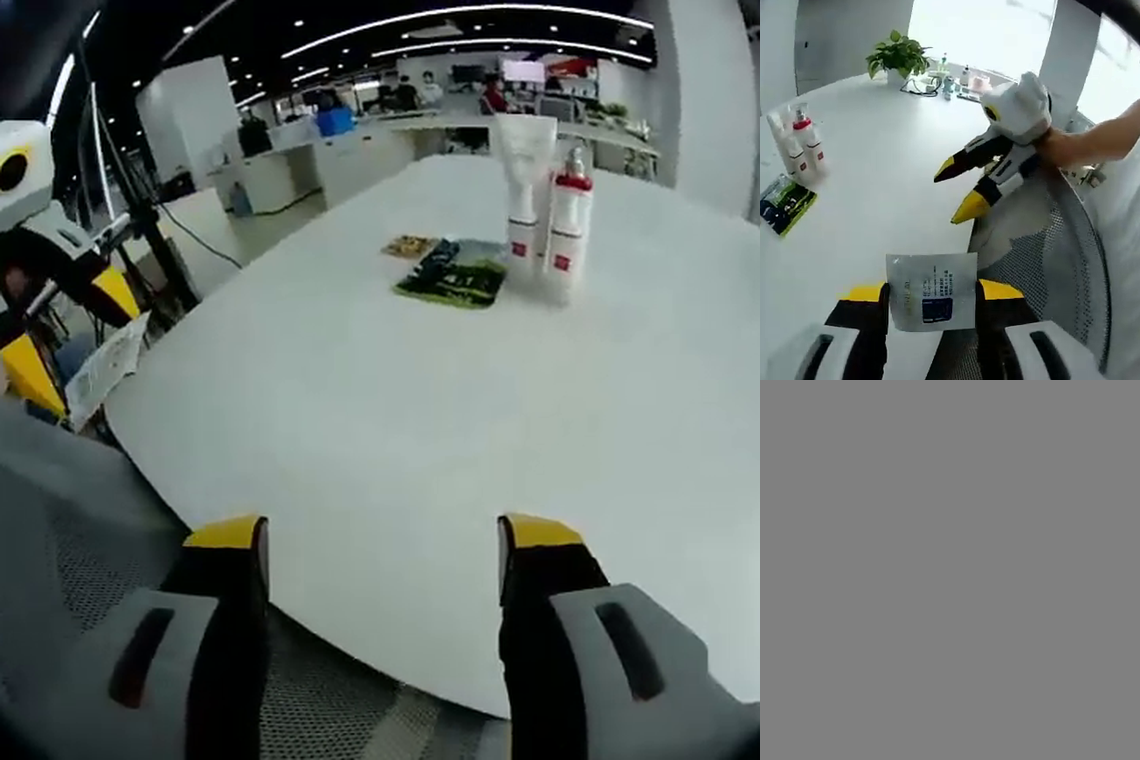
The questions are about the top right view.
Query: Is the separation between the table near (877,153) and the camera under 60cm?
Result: Yes
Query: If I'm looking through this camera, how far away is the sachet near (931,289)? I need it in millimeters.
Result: It's roughly 109mm from the lens.
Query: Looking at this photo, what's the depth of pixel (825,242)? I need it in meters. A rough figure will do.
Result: 0.24m from the camera.
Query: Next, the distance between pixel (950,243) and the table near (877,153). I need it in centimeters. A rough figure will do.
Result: Best guess: 30cm.
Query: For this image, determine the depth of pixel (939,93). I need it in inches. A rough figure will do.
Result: Maybe 39in.
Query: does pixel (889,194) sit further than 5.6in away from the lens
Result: Yes
